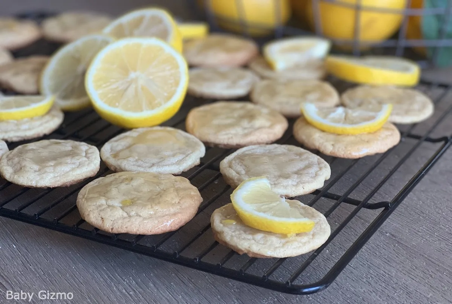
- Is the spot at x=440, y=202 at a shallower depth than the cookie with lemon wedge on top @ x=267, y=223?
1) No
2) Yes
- 1
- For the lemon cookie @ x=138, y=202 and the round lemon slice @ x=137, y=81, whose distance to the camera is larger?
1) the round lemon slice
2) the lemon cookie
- 1
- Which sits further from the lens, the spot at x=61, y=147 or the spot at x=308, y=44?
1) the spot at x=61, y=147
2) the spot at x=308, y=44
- 2
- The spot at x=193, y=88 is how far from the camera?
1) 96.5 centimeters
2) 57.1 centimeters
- 2
